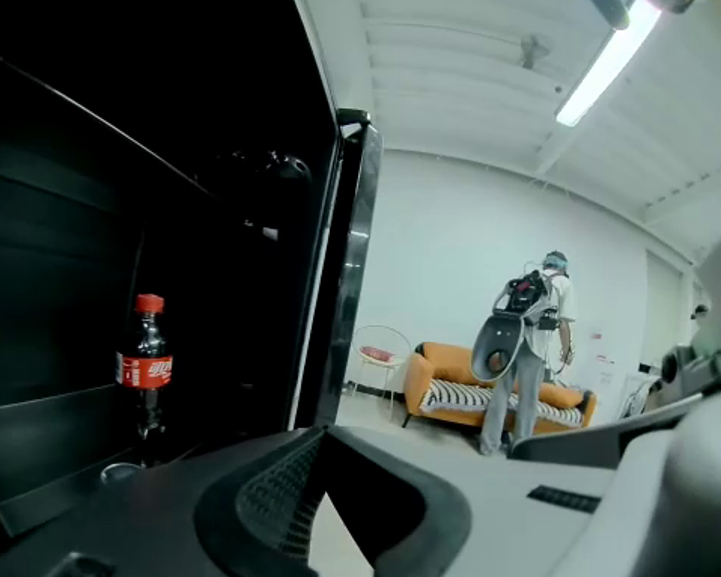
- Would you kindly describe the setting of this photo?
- It is an indoor room with white walls and a white ceiling, seen from beside a dark, open cabinet-like space.
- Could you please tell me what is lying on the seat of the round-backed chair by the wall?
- A red cushion is on the seat of the chair.
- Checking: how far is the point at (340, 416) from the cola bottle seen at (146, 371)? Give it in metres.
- About 1.69 m
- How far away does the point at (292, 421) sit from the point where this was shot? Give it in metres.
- About 0.26 m
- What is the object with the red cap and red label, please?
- A bottle of cola
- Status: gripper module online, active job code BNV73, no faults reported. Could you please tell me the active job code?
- BNV73
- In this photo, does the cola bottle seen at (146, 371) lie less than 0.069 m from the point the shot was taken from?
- No
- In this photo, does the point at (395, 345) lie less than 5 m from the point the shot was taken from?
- Yes
